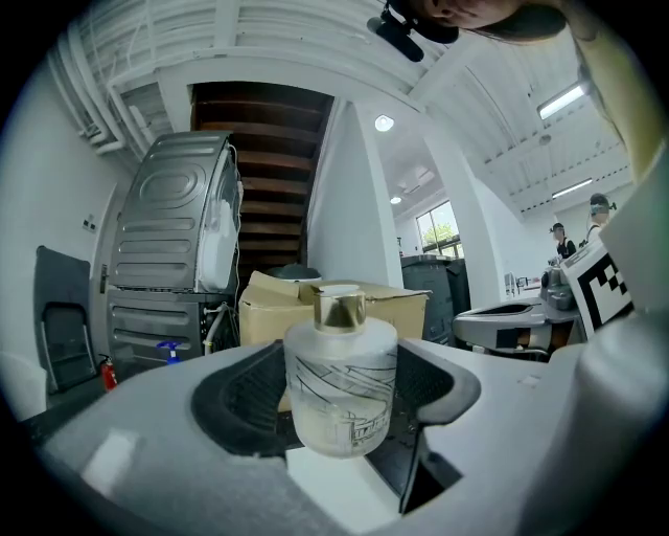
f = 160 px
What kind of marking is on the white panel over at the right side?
A black-and-white blocky square pattern.
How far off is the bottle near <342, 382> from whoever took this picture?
About 8.0 cm.
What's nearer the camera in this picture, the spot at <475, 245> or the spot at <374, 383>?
The spot at <374, 383>.
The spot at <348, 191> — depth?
About 109.4 cm.
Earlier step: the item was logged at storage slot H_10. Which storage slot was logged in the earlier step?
The logged storage slot was H_10.
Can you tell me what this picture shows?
A wide-angle view from a gripper holding or facing a clear bottle with a gold collar, in a white room with metal appliances, a cardboard box and people in the background.
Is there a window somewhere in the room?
Yes, in the background.
